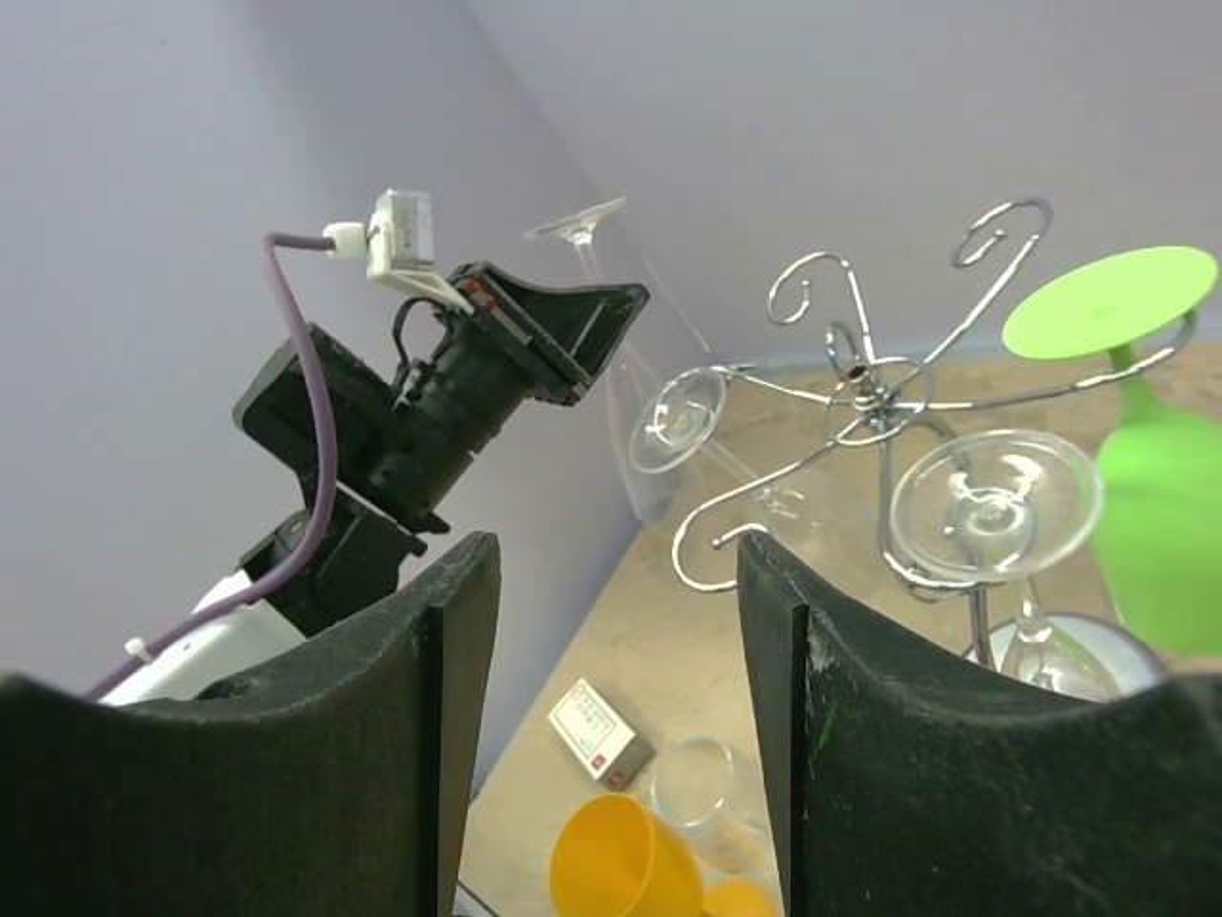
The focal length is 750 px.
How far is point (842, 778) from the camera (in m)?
0.08
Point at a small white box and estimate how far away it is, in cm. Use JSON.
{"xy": [604, 744], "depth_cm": 70.9}
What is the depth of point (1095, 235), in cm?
67.2
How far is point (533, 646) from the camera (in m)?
0.92
